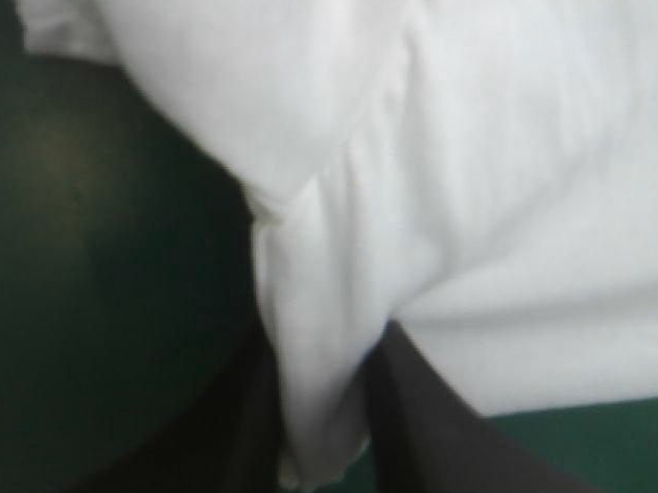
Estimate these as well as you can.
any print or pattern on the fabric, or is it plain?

It looks plain, with just folds and creases visible.

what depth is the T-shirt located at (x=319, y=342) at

about 4.2 inches

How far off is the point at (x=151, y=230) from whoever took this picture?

about 4.0 inches

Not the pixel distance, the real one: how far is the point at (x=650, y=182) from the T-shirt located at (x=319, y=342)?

about 3.2 inches

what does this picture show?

A blurry close-up of white fabric bunched up on a dark green surface, with dark gripper-like shapes at the bottom edge.

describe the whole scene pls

A crumpled piece of white fabric lies over a dark green surface, filling most of the upper and right side of the view. A fold of it hangs down toward the bottom, where dark, blurry shapes that look like gripper fingers sit on either side. The image is soft and out of focus.

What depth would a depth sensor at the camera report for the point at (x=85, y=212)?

about 3.9 inches

